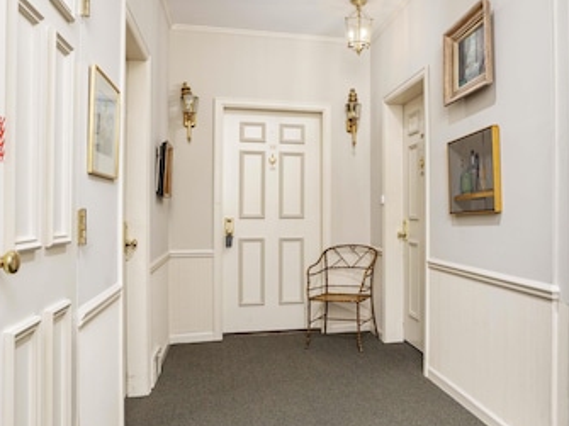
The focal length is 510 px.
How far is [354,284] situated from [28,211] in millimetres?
3477

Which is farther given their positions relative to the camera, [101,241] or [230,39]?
[230,39]

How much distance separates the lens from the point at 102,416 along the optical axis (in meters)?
2.14

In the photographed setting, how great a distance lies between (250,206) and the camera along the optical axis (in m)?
4.67

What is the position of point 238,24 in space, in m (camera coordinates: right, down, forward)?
(-0.36, -1.58, 4.38)

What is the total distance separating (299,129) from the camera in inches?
184

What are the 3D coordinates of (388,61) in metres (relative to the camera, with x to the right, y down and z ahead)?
(0.85, -1.23, 4.07)

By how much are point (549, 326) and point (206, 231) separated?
3083 mm

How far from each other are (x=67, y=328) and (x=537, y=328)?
1.78 m

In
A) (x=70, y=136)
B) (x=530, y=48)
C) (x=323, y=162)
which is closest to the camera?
(x=70, y=136)

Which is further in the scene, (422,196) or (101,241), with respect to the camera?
(422,196)

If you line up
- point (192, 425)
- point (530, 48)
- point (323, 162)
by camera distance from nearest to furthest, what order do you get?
point (530, 48), point (192, 425), point (323, 162)

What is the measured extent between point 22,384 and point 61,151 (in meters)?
0.66

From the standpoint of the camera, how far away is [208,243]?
4.51m

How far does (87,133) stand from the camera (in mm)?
1890

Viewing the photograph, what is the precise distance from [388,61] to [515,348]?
262cm

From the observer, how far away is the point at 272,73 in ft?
15.0

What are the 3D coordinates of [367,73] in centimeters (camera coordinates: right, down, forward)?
(77, -127, 459)

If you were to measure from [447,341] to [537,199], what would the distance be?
125 centimetres

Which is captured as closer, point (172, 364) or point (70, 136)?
point (70, 136)

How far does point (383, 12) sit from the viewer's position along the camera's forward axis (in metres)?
3.92

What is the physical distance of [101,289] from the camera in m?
2.17

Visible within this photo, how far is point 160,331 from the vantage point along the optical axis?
3830 millimetres
